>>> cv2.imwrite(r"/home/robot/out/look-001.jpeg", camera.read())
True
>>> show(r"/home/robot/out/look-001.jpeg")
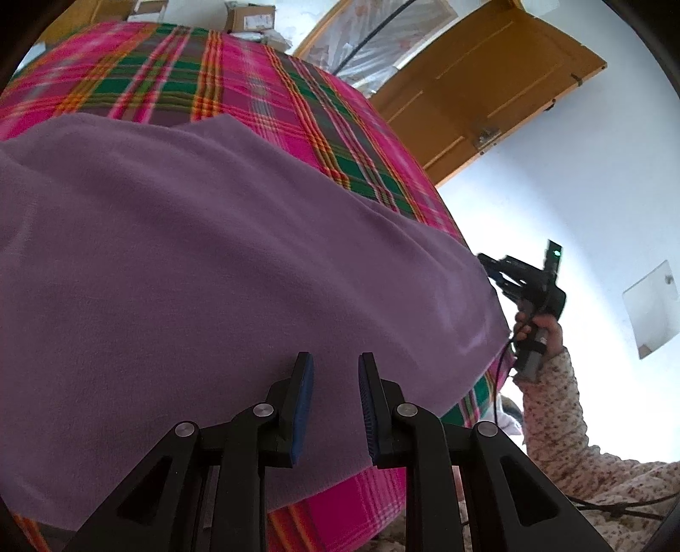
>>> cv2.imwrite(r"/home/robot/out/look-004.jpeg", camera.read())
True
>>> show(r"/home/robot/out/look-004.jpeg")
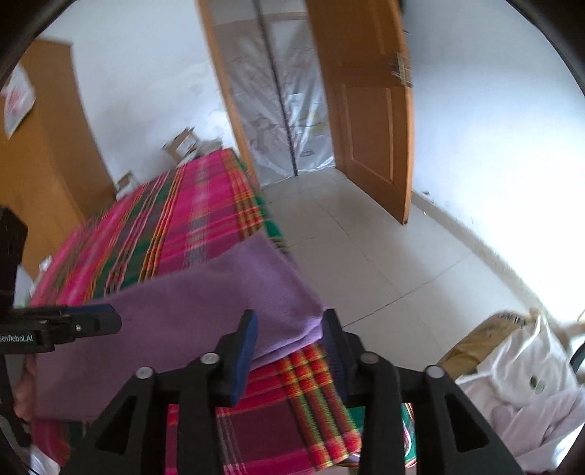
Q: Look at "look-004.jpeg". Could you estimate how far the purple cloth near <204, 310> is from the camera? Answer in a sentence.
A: The camera sees the purple cloth near <204, 310> at a depth of 16.6 centimeters.
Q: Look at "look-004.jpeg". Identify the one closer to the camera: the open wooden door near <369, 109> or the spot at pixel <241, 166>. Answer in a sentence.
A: Comparing the open wooden door near <369, 109> with the spot at pixel <241, 166>, the nearer to the camera is the spot at pixel <241, 166>.
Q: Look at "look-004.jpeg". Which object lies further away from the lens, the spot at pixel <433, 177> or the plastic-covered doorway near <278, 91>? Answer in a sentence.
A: Depth comparison of the spot at pixel <433, 177> and the plastic-covered doorway near <278, 91>: the farther is the plastic-covered doorway near <278, 91>.
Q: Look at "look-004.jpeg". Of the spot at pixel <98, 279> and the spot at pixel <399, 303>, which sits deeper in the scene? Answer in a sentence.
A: Between the spot at pixel <98, 279> and the spot at pixel <399, 303>, the more distant from the lens is the spot at pixel <399, 303>.
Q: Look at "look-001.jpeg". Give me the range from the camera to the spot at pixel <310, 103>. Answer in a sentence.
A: The spot at pixel <310, 103> has a depth from the camera of 30.0 centimeters.
